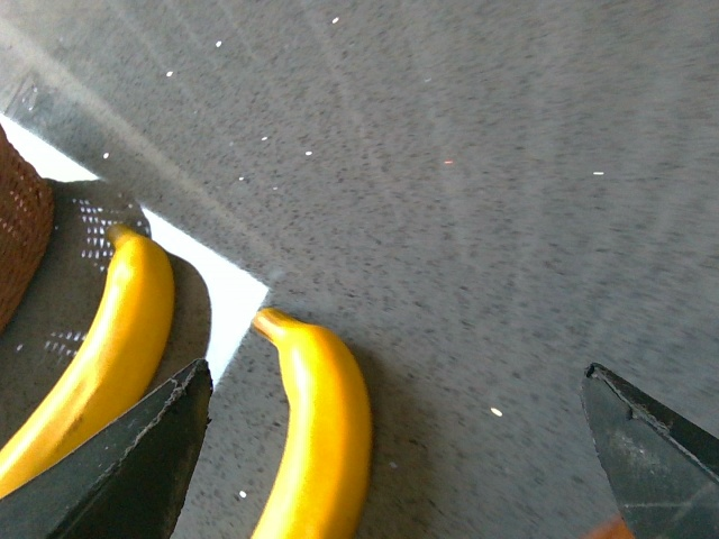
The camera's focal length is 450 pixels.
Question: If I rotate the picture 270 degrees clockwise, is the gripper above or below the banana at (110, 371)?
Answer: Above

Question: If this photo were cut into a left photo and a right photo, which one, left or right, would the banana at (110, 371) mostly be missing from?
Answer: Right

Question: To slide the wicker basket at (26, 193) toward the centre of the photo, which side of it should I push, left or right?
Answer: Left

